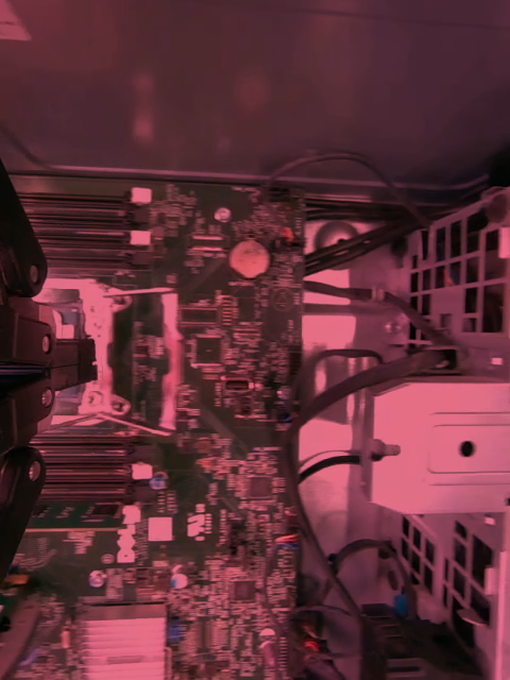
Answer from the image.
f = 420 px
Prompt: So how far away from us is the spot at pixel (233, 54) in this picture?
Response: Close to 12.2 centimeters.

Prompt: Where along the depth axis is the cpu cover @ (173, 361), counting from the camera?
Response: About 22.3 centimeters from the camera.

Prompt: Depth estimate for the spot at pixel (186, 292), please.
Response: Roughly 22.3 centimeters from the viewpoint.

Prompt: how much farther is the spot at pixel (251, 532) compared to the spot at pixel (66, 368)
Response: Estimated 10.1 centimeters.

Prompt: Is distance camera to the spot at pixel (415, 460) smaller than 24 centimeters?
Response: Yes.

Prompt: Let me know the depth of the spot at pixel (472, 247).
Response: Its depth is about 18.2 centimeters.

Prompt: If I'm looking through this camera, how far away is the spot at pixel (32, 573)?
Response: Looks like 22.0 centimeters.

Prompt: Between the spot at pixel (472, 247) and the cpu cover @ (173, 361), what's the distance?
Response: Best guess: 15.2 centimeters.

